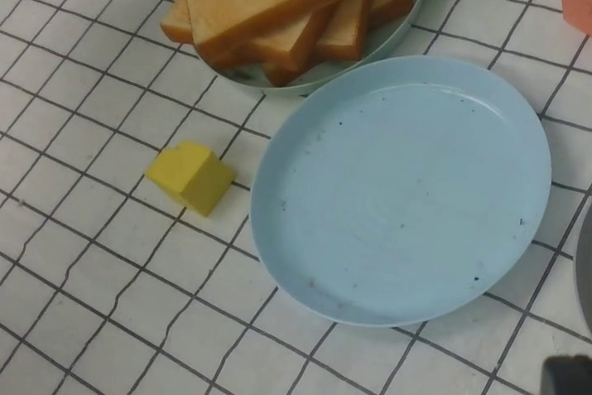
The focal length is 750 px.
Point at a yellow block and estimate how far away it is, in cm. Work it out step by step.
Position in the image: (188, 172)
Endpoints: (162, 151), (220, 197)
Size in pixels = sqrt((220 - 162)^2 + (197 - 151)^2) = 74 px
True size ≈ 4.8 cm
Depth = focal length * true size / size in pixels = 750 * 4.8 / 74 = 48.6 cm
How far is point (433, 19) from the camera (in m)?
0.53
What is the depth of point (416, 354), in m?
0.42
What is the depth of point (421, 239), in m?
0.45
